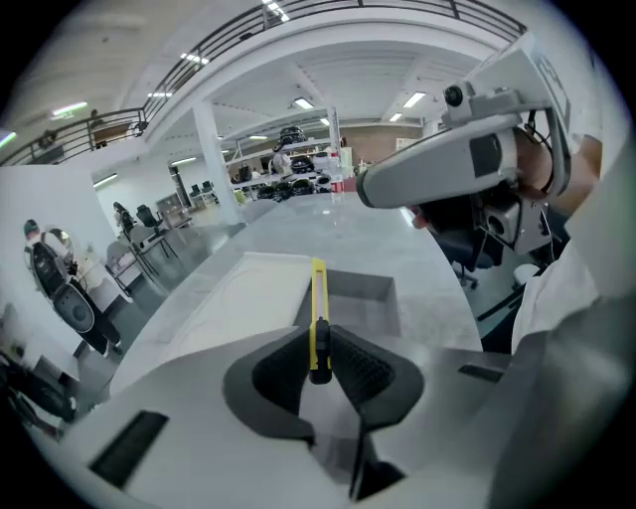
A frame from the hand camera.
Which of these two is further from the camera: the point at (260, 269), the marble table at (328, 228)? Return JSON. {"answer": "marble table at (328, 228)"}
